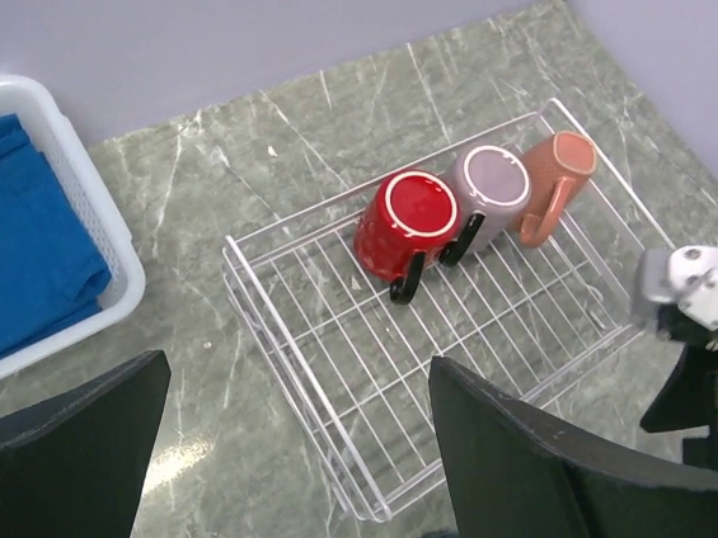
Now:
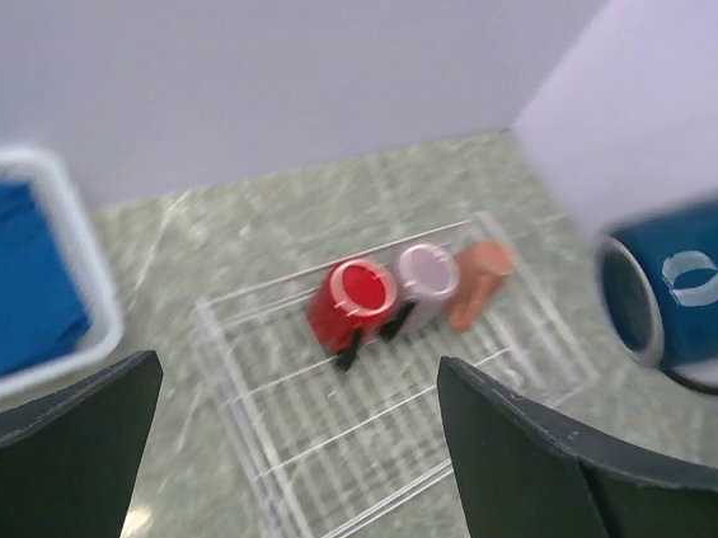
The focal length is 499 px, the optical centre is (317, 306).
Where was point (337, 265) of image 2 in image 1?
[386, 181]
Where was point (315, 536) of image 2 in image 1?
[383, 489]
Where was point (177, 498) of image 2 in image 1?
[230, 457]
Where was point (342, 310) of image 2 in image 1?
[397, 233]
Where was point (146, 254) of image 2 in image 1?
[163, 188]
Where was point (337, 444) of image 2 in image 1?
[399, 385]
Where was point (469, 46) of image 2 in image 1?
out of view
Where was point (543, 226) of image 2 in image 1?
[617, 111]
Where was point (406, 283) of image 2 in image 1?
[470, 194]
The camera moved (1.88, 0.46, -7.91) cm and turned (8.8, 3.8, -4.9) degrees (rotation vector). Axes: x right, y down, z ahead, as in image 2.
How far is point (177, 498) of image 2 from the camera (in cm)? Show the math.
In image 1: (230, 457)
Lens distortion: small
With the camera's turn undone = (230, 457) rotated by (-8.8, -3.8, 4.9) degrees = (172, 538)
Parallax in y = 538 - 498 = 40 px
Pixels from centre = 538 - 306 = 232 px
Depth = (focal length * move down - pixels from centre * move ahead) / parallax = (499 * 0.46 - 232 * (-7.91)) / 40 = (229.54 - (-1835.12)) / 40 = 2064.66 / 40 = 51.6 cm
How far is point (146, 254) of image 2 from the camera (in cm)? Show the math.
In image 1: (163, 188)
Lens distortion: small
With the camera's turn undone = (163, 188) rotated by (-8.8, -3.8, 4.9) degrees = (138, 251)
Parallax in x = 138 - 146 = -8 px, too small to triangulate
Estimated depth ≈ 64.6 cm
